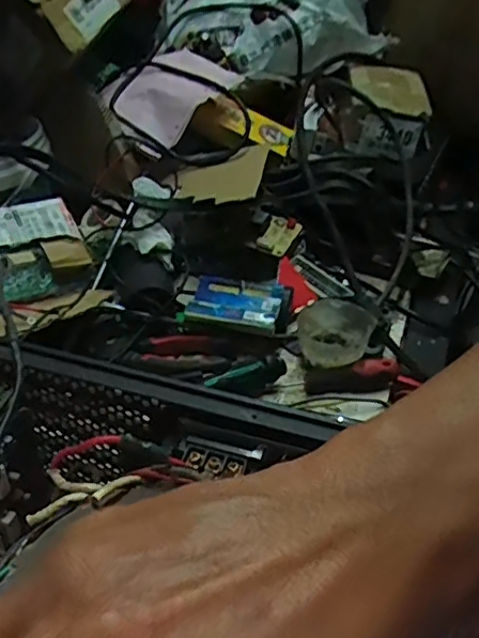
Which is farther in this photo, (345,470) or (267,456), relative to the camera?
(267,456)

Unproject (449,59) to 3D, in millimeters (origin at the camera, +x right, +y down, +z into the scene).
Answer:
(258, -318, 856)

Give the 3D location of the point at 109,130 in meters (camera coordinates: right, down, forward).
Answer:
(-0.134, -0.190, 0.653)

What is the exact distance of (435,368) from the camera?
62.1 centimetres

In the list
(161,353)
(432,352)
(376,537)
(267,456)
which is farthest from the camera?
(432,352)

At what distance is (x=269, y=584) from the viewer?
14.0 cm

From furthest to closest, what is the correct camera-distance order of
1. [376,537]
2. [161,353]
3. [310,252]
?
[310,252] > [161,353] > [376,537]

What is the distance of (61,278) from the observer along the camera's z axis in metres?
0.571

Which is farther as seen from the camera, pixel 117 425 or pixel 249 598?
pixel 117 425

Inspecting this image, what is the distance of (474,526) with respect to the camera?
6.62 inches

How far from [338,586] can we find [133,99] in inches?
25.56

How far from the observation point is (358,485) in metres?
0.165

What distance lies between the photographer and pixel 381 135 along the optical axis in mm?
680

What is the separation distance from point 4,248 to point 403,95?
453 millimetres

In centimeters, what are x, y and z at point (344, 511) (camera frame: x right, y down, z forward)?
(2.7, 5.0, 15.9)

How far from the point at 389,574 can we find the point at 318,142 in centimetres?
58.6

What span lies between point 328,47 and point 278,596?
75.0 cm

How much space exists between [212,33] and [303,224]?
0.272 metres

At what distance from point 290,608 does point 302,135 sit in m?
0.611

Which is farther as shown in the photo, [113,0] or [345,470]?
[113,0]

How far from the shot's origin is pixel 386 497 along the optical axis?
0.535ft

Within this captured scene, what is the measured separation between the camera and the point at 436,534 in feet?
0.534

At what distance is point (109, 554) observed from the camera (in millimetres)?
140
